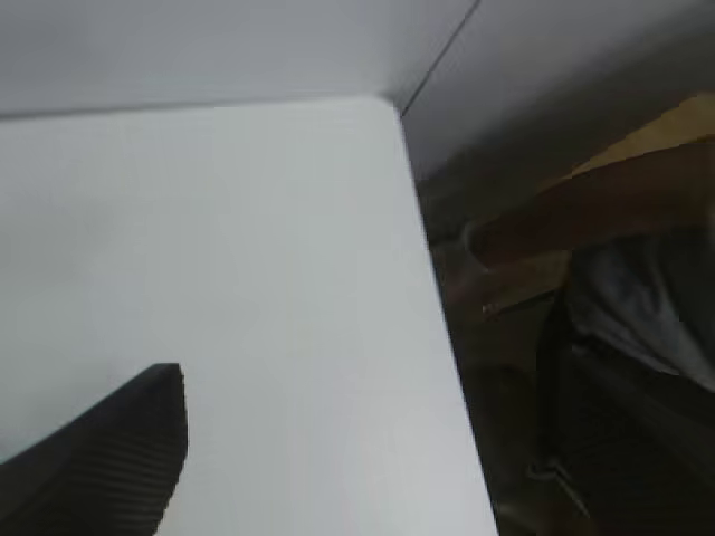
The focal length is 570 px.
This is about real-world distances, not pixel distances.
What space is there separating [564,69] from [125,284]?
466mm

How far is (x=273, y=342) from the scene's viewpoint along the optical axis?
483 mm

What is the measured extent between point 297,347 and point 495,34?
315 mm

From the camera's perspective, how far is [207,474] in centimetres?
43.9

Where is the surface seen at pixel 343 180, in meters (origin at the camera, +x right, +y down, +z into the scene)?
(-0.017, -0.072, 0.547)

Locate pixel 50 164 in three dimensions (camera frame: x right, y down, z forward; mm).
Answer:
(-261, -76, 487)

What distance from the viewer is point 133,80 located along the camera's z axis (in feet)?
1.50

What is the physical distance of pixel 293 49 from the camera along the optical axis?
1.485ft

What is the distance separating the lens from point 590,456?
0.11 metres

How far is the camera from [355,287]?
0.52 meters

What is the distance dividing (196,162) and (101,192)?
0.08m

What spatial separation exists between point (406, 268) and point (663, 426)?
0.44 metres

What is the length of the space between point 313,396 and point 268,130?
0.822ft

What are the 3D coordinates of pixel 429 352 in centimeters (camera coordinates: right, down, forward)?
(6.1, 8.7, 51.0)

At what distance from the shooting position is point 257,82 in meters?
0.49

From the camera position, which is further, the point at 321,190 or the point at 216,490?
the point at 321,190

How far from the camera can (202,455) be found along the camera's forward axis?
1.455 ft

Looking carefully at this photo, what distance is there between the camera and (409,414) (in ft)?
1.60

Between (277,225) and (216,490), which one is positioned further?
(277,225)

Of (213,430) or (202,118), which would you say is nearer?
(213,430)

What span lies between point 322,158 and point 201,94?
12.2 cm
